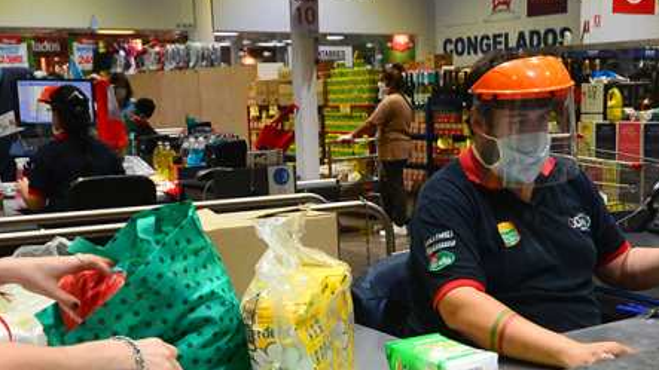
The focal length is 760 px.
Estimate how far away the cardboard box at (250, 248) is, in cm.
201.8
